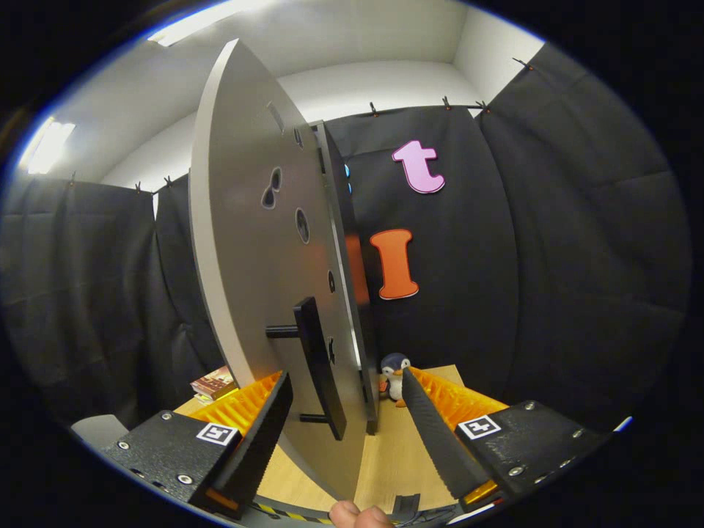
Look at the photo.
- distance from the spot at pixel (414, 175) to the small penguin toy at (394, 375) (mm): 818
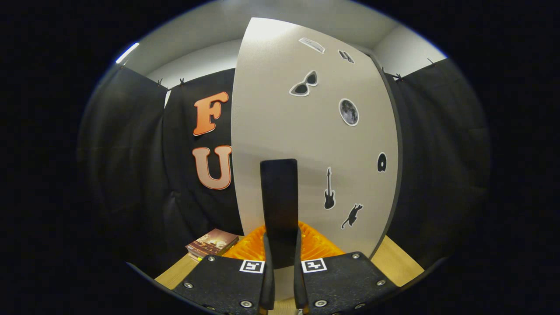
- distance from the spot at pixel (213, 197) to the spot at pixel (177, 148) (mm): 451
